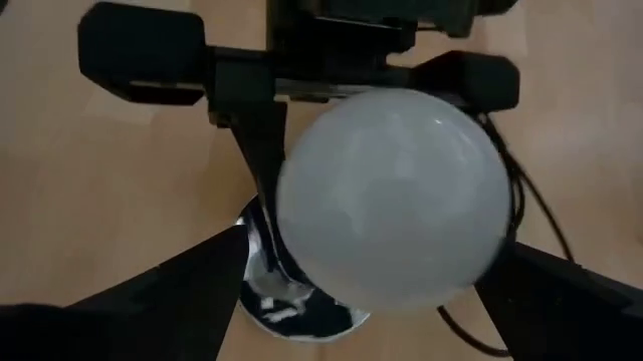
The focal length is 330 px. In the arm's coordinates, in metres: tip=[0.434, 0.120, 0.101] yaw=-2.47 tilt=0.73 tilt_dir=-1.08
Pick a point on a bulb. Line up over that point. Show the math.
Bulb: pixel (392, 205)
Spot straight below the gripper: (355, 237)
Error right in the image ≈ 0.002 m
Error up in the image ≈ 0.003 m
Image right, in the arm's axes = (cos(yaw), sin(yaw)) = (cos(-2.47), sin(-2.47)) = (-0.783, -0.622)
Image up, in the arm's axes = (-sin(yaw), cos(yaw)) = (0.622, -0.783)
Move = error right * image right + error up * image up = 0.002 * (-0.783, -0.622) + 0.003 * (0.622, -0.783) = (0.000, -0.004) m
New position = tip + move = (0.434, 0.120) + (0.000, -0.004) = (0.434, 0.116) m
Distance to move = sqrt(0.000^2 + (-0.004)^2) = 0.004 m
Lined up to begin with (within 0.02 m)? 0.004 < 0.02, so yes
